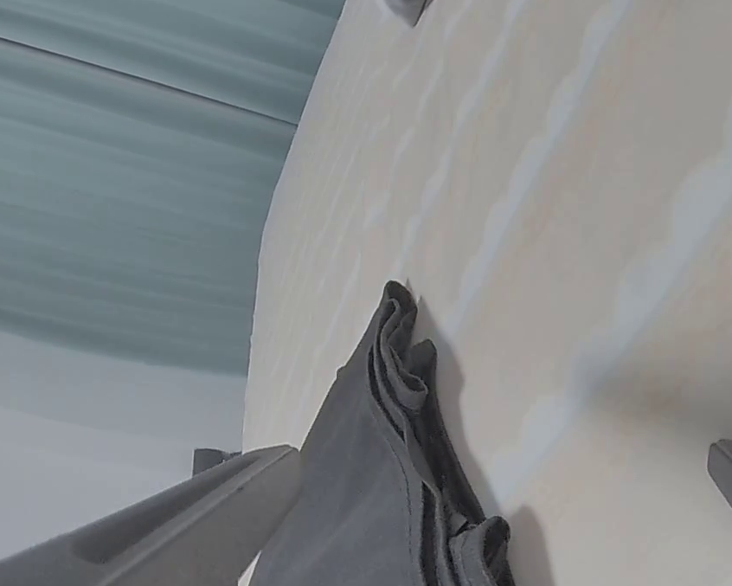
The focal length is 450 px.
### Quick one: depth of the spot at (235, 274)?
7.0 ft

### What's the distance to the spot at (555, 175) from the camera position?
0.5 ft

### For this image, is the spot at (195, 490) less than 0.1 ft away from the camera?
no

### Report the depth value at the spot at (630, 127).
0.4 ft

